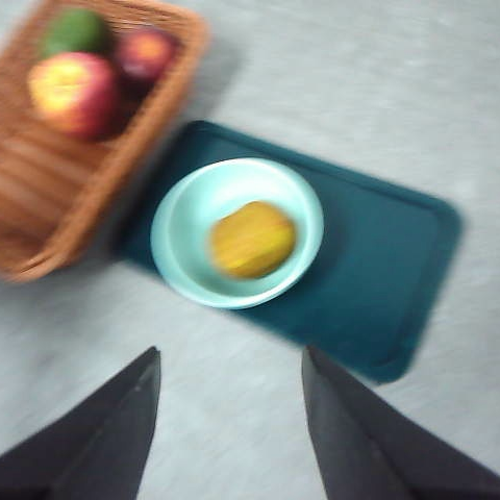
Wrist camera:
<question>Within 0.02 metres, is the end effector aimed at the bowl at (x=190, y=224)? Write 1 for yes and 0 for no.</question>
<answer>0</answer>
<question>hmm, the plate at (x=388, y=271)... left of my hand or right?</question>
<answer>Right for the plate at (x=388, y=271).</answer>
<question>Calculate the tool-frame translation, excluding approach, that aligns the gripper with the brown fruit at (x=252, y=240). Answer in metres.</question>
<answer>The sideways and vertical offset from the gripper's axis to the brown fruit at (x=252, y=240) is 0.017 metres to the right and 0.049 metres down.</answer>
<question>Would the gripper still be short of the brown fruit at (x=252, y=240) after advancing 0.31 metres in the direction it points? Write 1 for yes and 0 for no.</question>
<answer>0</answer>
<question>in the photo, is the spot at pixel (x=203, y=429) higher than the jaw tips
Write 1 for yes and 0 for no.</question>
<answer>0.</answer>
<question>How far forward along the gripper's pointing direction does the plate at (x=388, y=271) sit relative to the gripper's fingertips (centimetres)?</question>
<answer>Estimated 23.6 centimetres.</answer>
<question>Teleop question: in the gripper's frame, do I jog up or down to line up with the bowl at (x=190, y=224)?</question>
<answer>In gripper coordinates, pointing straight at the bowl at (x=190, y=224) requires the gripper to move down.</answer>
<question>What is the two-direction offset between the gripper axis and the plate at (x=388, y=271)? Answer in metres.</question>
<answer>The sideways and vertical offset from the gripper's axis to the plate at (x=388, y=271) is 0.125 metres to the right and 0.080 metres down.</answer>
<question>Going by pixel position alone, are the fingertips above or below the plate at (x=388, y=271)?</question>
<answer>The fingertips appear below the plate at (x=388, y=271) in the image.</answer>
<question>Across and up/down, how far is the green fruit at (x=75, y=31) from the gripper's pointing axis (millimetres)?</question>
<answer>In the gripper frame, pointing the fingers straight at the green fruit at (x=75, y=31) calls for a shift of 143 millimetres to the left and 101 millimetres up.</answer>
